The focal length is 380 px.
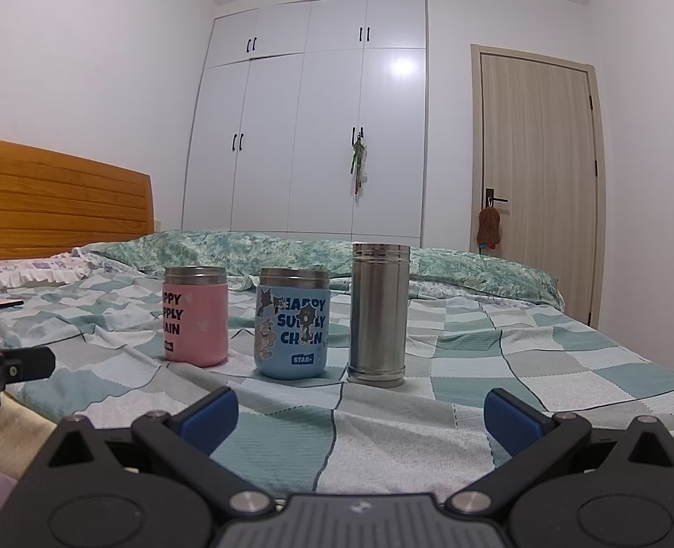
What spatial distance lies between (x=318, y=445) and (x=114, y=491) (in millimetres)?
193

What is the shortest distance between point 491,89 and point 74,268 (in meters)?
2.501

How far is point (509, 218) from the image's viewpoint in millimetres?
2151

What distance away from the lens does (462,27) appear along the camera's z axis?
2153 mm

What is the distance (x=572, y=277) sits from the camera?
206.8cm

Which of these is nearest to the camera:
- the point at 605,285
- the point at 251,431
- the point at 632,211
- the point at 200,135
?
the point at 251,431

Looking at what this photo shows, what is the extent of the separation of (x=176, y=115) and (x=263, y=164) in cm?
79.2

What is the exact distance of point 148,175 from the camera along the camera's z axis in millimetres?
2172

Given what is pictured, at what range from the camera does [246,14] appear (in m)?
2.496

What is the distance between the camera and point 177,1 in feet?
6.774

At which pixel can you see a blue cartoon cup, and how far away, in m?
(292,323), 0.376 m

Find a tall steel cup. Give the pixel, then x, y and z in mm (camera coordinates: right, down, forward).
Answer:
(377, 314), at (41, 40, 379)

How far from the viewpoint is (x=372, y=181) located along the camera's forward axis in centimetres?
232.6

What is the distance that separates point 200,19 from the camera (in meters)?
2.390

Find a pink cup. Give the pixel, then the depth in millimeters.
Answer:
[195,316], 398 millimeters

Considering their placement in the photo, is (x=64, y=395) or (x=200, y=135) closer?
(x=64, y=395)

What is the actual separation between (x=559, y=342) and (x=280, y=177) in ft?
7.276

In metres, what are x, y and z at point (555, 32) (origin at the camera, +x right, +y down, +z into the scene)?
(1.536, -1.817, 1.996)

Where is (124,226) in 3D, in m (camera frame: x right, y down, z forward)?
(-1.232, -0.290, 1.933)
